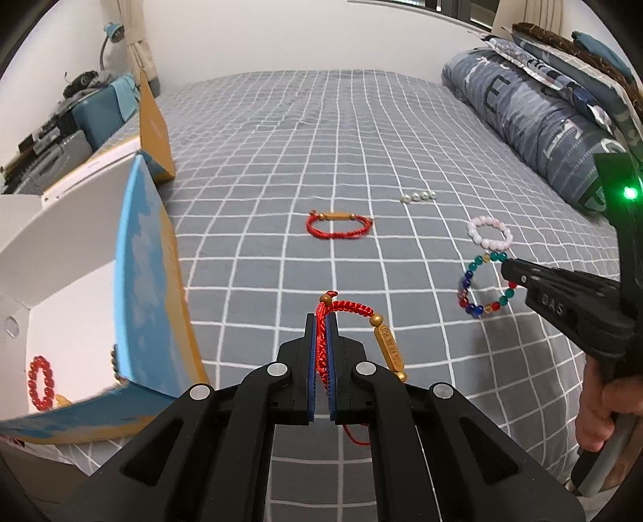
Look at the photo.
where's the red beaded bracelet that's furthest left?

It's inside the open box.

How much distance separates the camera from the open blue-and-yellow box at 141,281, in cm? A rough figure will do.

12 cm

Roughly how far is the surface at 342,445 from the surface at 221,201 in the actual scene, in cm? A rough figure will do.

32 cm

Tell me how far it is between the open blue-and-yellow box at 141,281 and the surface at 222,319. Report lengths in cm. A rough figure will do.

10 cm

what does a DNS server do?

It translates domain names into IP addresses.

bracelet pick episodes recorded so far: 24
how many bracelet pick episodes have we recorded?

We've recorded 24 episodes so far.

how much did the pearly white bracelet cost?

Can't tell from a photo

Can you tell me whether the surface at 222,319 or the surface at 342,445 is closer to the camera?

The surface at 342,445

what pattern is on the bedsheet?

White grid lines on grey

